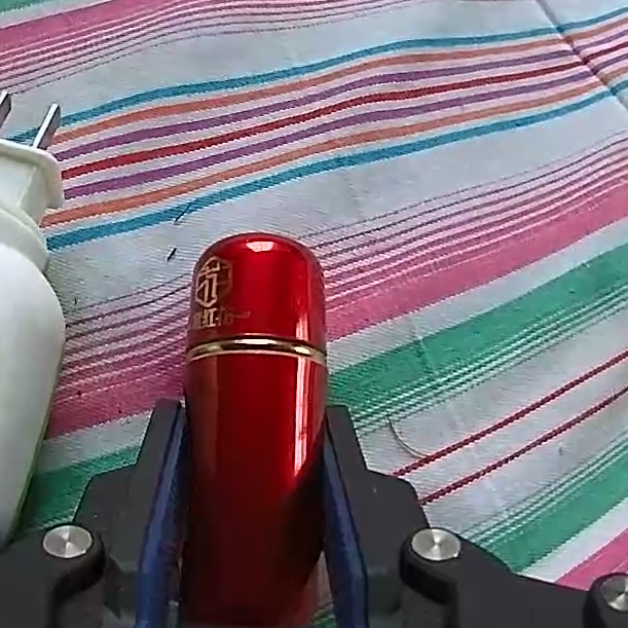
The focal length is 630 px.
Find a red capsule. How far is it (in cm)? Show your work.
Position in the image: (254, 362)
Endpoints: (189, 431), (322, 436)
Span in the image = √((322 − 189)² + (436 − 431)²) = 133 px
Real span ≈ 2.3 cm
Distance from the camera = focal length × real span ÷ span in the image = 630 × 2.3 ÷ 133 = 10.9 cm
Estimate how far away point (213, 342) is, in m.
0.109
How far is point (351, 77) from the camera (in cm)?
16.2
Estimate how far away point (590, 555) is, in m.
0.116
